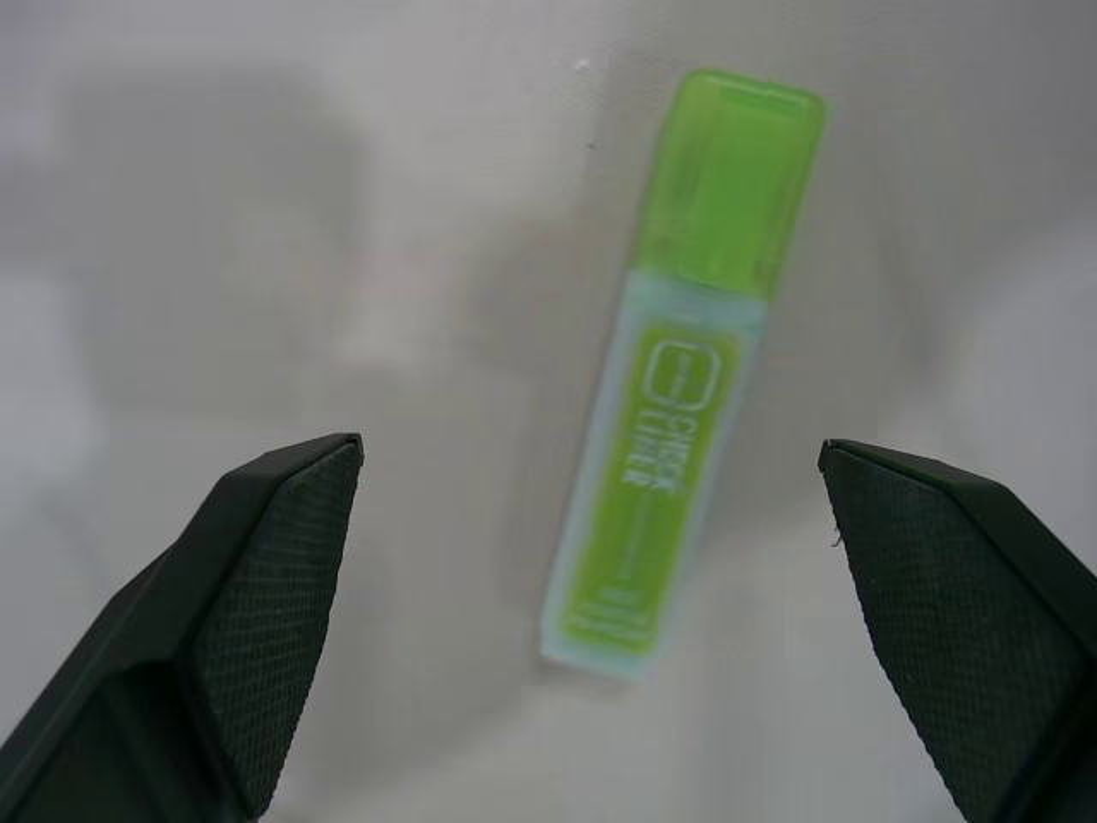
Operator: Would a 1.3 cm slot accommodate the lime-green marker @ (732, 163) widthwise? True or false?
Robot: False.
